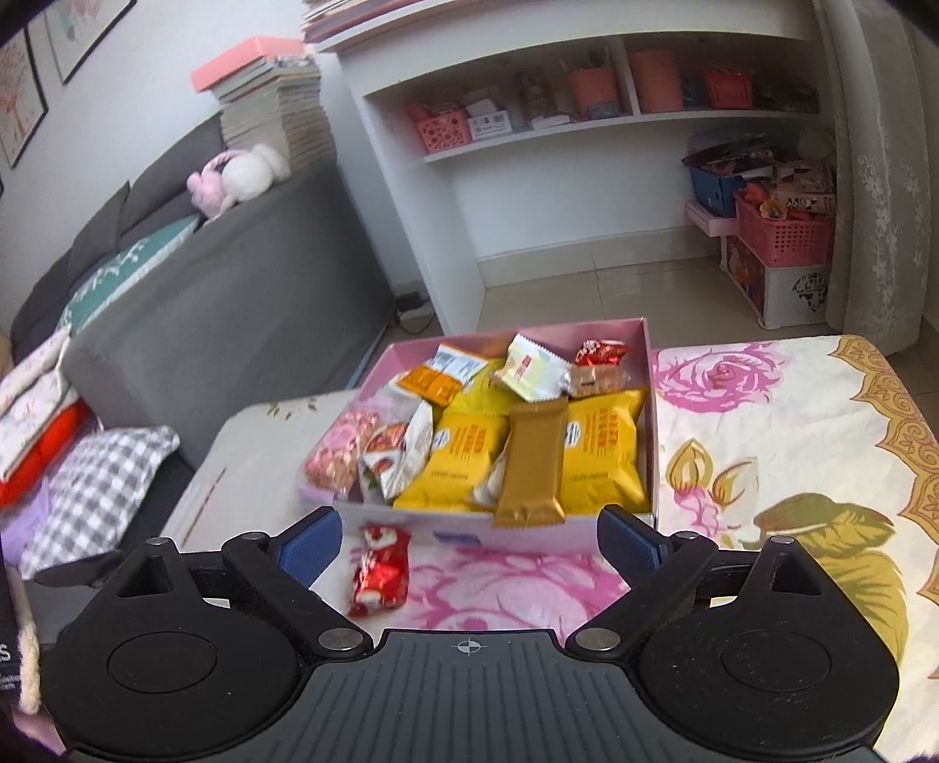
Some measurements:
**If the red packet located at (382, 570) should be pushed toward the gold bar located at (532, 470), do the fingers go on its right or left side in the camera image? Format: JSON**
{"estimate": "left"}

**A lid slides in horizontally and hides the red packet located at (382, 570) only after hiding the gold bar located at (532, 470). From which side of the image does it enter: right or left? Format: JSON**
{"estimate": "right"}

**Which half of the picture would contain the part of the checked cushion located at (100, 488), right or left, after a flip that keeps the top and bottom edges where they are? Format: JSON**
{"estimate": "right"}

